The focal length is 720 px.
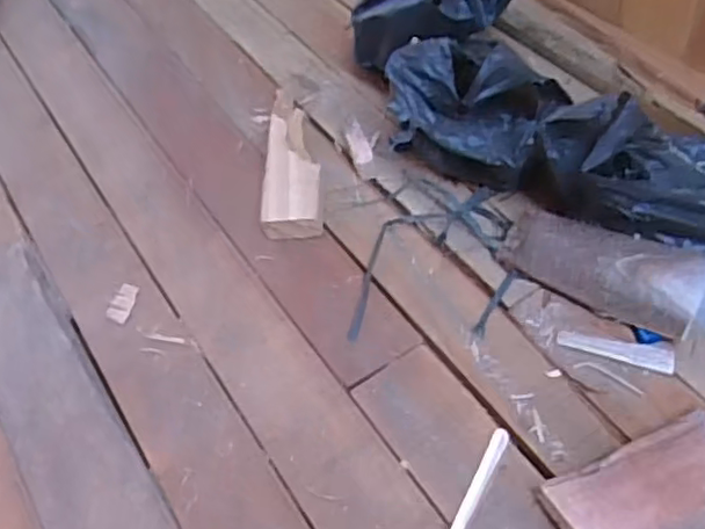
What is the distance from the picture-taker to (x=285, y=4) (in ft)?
3.23

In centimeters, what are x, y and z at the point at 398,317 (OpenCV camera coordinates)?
(4.3, 5.0, 67.4)

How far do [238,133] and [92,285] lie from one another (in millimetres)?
248

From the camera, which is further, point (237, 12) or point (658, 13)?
point (237, 12)

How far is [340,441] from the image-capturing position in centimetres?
61.0

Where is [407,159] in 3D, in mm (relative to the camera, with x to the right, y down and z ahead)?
(60, -115, 786)

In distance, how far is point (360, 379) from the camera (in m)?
0.64

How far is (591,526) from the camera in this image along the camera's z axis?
0.51 m

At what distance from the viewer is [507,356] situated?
2.086ft

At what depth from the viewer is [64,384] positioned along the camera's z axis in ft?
2.17

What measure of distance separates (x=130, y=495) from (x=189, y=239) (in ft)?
0.89

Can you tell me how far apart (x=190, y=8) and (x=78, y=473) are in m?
0.68

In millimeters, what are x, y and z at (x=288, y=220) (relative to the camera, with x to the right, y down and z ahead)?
(-65, -44, 719)

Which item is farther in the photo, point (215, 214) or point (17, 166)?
point (17, 166)

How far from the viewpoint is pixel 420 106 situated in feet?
2.31

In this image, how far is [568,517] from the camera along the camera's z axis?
1.691 ft

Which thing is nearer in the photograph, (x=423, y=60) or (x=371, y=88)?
(x=423, y=60)

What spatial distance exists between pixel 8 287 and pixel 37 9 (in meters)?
0.49

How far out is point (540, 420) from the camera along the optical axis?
0.60 m

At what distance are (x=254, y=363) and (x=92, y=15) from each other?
646mm

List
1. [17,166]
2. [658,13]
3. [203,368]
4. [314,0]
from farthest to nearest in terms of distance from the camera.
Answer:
[314,0], [17,166], [658,13], [203,368]

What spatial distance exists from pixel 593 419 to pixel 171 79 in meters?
0.67

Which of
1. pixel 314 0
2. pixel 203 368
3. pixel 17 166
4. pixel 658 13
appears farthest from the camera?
pixel 314 0
